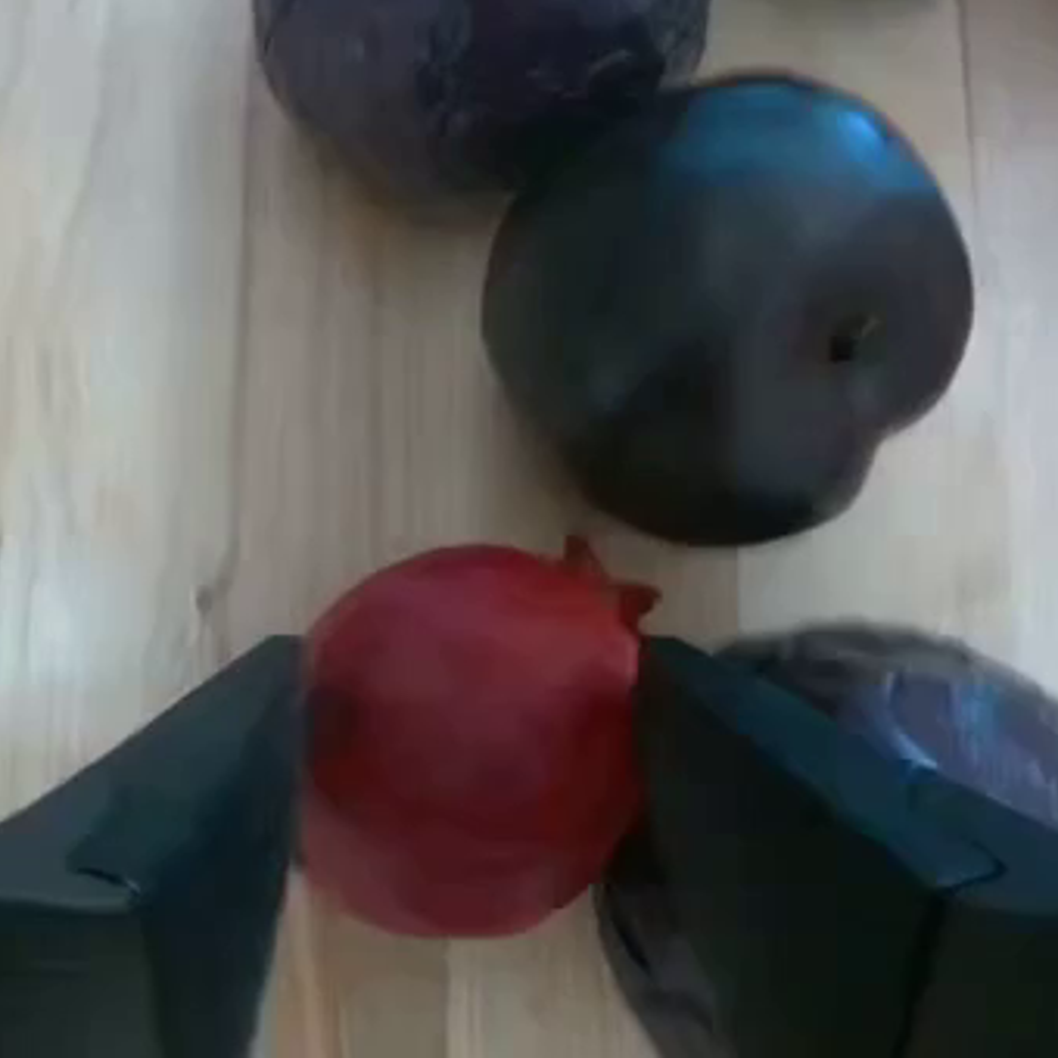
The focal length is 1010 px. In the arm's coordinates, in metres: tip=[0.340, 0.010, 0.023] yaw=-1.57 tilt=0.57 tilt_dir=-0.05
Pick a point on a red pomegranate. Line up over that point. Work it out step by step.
Red pomegranate: pixel (462, 735)
Where the gripper would land: (488, 682)
Offset right in the image ≈ -0.003 m
Offset up in the image ≈ -0.005 m
Image right, in the arm's axes = (cos(yaw), sin(yaw)) = (cos(-1.57), sin(-1.57)) = (0.001, -1.000)
Image up, in the arm's axes = (-sin(yaw), cos(yaw)) = (1.000, 0.001)
Move = offset right · image right + offset up · image up = -0.003 · (0.001, -1.000) + (-0.005) · (1.000, 0.001) = (-0.005, 0.003) m
New position = tip + move = (0.340, 0.010) + (-0.005, 0.003) = (0.335, 0.013) m
Length of the move = √((-0.005)² + 0.003²) = 0.006 m
Lined up to begin with (within 0.02 m)? 0.006 < 0.02, so yes
